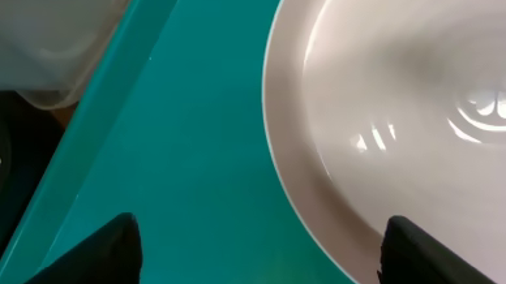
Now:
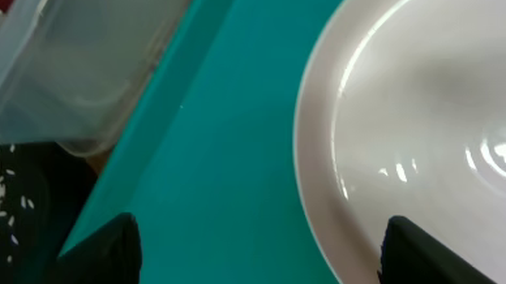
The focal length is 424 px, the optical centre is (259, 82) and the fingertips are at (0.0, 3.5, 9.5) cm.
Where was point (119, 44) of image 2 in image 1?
out of view
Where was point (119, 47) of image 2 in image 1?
out of view
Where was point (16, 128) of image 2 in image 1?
out of view
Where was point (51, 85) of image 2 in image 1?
[6, 31]
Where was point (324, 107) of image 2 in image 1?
[292, 81]
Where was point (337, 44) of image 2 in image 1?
[304, 8]
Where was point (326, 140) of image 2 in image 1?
[299, 115]
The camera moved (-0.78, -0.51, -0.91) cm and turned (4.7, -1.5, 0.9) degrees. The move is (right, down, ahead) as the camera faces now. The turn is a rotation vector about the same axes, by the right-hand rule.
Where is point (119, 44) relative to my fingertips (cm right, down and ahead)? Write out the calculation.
Match in image 1: out of view, so can't triangulate
Depth by eye ≈ 22.3 cm
Right of the camera = (x - centre x) · depth / focal length = (119 - 259) · 22.3 / 424 = -7.4 cm
Down from the camera = (y - centre y) · depth / focal length = (44 - 82) · 22.3 / 424 = -2.0 cm
From the fingertips = (right, down, depth) - fingertips = (-7.4, -2.0, 22.3) - (0.0, 3.5, 9.5) = (-7.4, -5.5, 12.8) cm
Would the fingertips close on that exact spot? no
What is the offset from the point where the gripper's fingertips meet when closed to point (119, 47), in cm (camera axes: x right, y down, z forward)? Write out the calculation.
Match in image 1: out of view, so can't triangulate
Depth by eye ≈ 22.5 cm
Right of the camera = (x - centre x) · depth / focal length = (119 - 259) · 22.5 / 424 = -7.4 cm
Down from the camera = (y - centre y) · depth / focal length = (47 - 82) · 22.5 / 424 = -1.9 cm
From the fingertips = (right, down, depth) - fingertips = (-7.4, -1.9, 22.5) - (0.0, 3.5, 9.5) = (-7.4, -5.4, 13.0) cm
Would the fingertips close on that exact spot? no
